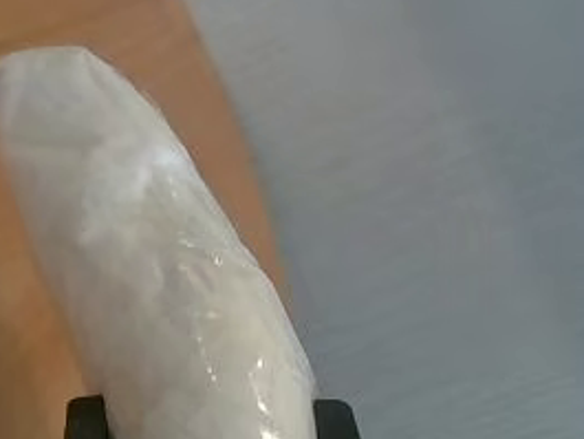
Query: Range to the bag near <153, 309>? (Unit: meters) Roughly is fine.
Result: 0.16
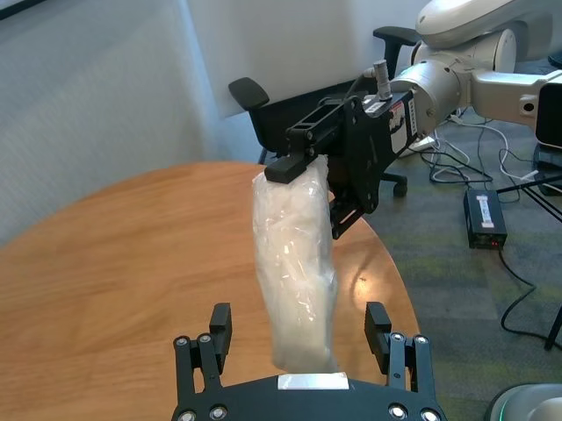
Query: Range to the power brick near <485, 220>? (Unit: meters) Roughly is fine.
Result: 1.21
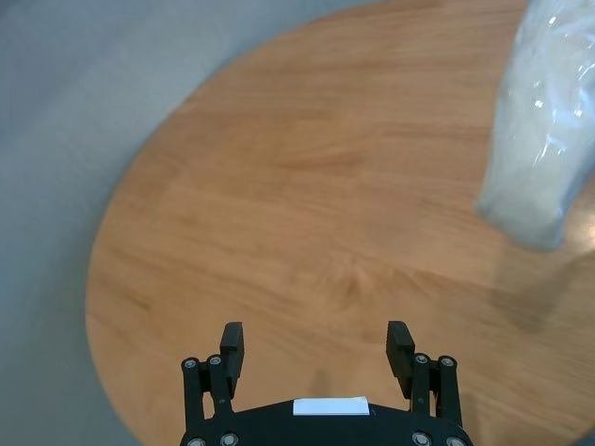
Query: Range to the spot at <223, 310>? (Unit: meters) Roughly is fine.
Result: 0.33
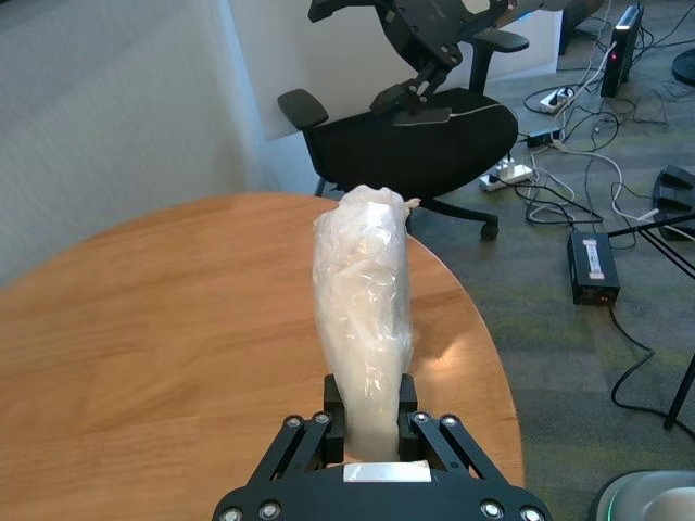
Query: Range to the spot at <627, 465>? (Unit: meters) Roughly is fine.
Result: 0.91
